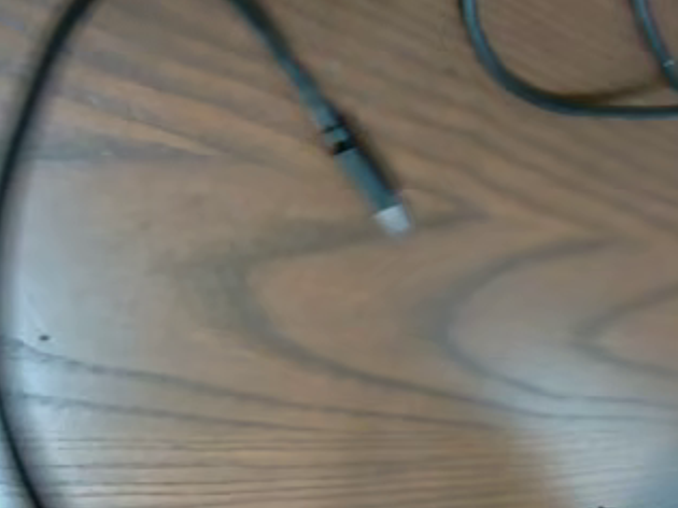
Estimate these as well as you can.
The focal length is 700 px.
Which is nearer to us in this shot, the surface at <41, 24> or the surface at <588, 171>?
Answer:
surface at <41, 24>
depth of the surface at <599, 248>
In inches, please. A rough figure will do. Digits only.
Answer:
13
The surface at <72, 128> closer than 3 in to the lens?
Answer:
No
So how far away from us is the surface at <571, 145> in this picture, in inches? A rough figure will do. Digits only.
Answer:
11
